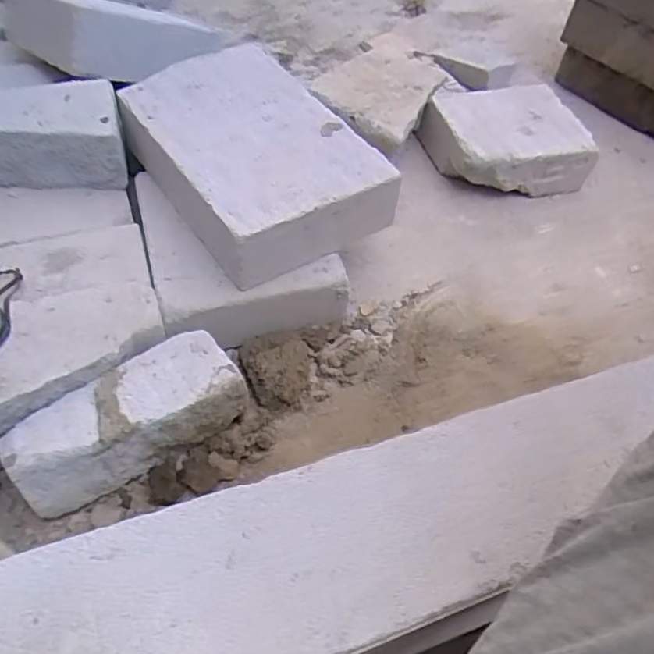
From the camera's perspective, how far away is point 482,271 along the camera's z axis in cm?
74.1

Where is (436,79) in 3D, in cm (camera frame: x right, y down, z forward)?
(17.0, -38.3, 89.6)

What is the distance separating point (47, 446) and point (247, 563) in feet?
0.815

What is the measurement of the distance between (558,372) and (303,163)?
0.366 metres

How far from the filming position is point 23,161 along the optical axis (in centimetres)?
64.5

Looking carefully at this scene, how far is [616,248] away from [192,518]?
70.2 cm

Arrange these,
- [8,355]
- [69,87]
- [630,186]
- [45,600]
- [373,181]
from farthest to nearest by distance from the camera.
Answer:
[630,186]
[69,87]
[373,181]
[8,355]
[45,600]

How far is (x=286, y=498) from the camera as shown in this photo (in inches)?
12.72

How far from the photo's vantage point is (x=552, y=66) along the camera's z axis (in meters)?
1.111

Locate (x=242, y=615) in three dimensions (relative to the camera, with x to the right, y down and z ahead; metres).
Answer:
(-0.042, 0.143, 0.286)

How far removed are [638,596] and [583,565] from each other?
2.3 centimetres

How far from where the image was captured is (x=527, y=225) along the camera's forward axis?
0.804 meters

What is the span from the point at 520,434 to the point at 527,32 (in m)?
1.069

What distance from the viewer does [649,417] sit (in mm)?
372

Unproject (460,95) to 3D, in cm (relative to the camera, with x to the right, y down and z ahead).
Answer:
(19.9, -34.7, 86.5)

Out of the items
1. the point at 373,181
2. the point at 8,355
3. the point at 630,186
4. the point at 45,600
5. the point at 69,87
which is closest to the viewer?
the point at 45,600

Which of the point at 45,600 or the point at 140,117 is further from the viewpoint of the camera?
the point at 140,117

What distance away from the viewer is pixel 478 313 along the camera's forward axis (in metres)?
0.700

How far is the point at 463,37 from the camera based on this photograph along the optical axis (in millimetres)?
1125

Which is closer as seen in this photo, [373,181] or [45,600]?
[45,600]

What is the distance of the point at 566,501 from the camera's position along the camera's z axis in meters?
0.335

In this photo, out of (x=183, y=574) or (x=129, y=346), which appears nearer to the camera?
(x=183, y=574)

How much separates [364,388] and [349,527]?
30.6 cm
